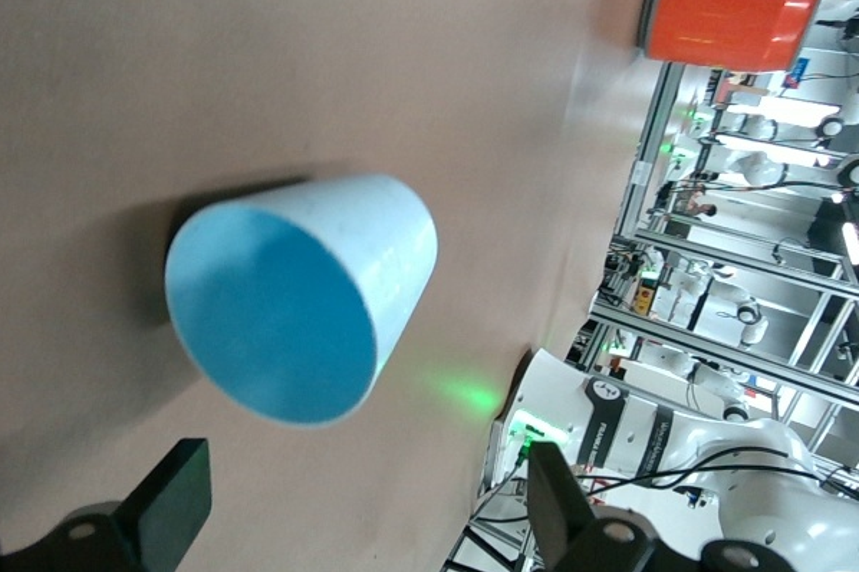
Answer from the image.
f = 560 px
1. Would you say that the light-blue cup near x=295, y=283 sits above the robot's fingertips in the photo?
yes
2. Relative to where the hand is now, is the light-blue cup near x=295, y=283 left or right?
left
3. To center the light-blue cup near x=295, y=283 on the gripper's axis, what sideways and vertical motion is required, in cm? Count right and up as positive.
(-2.3, 5.7)
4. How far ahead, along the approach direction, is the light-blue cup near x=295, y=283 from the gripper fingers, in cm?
1.0
